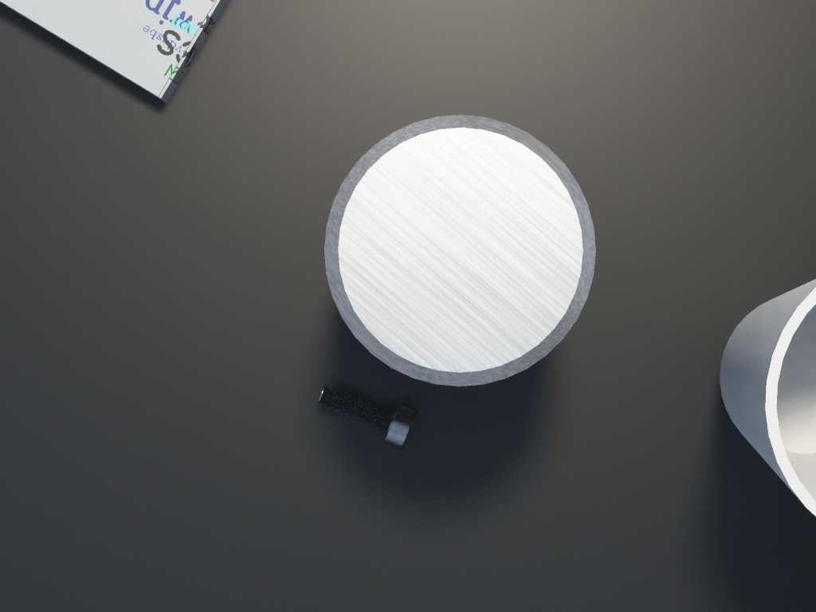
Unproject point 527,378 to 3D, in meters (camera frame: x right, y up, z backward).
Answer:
(0.041, -0.025, -0.495)

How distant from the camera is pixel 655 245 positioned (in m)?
0.49

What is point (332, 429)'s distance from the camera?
1.625ft

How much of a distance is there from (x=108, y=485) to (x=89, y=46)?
151 mm

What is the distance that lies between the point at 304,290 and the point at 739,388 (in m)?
0.15

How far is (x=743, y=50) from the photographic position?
0.49 metres

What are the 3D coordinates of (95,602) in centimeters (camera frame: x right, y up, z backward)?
(-10.9, -10.3, -49.6)

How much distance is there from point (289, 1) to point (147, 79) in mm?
57

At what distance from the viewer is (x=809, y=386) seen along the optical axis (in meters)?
0.49

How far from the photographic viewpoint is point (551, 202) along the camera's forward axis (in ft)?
1.26

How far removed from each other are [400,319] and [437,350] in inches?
0.50

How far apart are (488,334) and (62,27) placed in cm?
19.7

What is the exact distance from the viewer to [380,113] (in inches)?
19.46

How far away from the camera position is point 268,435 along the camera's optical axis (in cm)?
49.5

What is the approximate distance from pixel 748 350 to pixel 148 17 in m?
0.23

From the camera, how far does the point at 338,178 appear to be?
1.623ft

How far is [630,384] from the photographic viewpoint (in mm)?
495

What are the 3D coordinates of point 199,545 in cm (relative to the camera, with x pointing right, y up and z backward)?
(-7.2, -8.3, -49.6)
